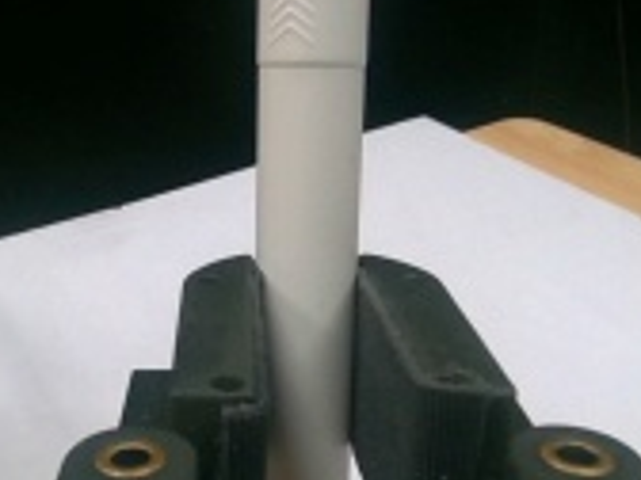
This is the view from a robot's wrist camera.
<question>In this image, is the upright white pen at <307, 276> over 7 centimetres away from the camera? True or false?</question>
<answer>True</answer>
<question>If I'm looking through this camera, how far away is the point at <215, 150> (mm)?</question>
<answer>Approximately 970 millimetres</answer>
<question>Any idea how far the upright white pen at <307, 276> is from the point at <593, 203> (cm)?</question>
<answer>Approximately 46.6 centimetres</answer>
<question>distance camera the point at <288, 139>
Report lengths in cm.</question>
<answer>Approximately 9.1 centimetres</answer>
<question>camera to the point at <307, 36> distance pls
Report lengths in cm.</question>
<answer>Approximately 8.9 centimetres</answer>
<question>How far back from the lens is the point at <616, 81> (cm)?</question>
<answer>Approximately 159.9 centimetres</answer>
